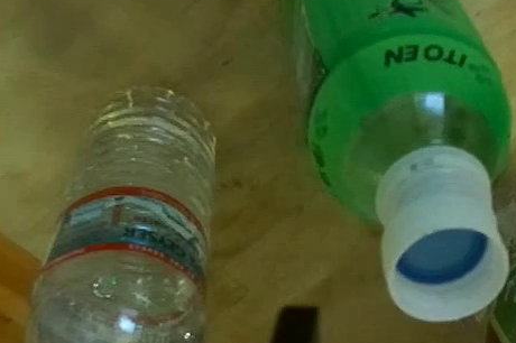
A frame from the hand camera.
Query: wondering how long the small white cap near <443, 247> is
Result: Roughly 0.046 m.
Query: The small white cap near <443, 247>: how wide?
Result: Just about 0.030 m.
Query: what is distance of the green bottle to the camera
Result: The depth is 0.231 m.
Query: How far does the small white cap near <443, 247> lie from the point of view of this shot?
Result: Its depth is about 0.217 m.
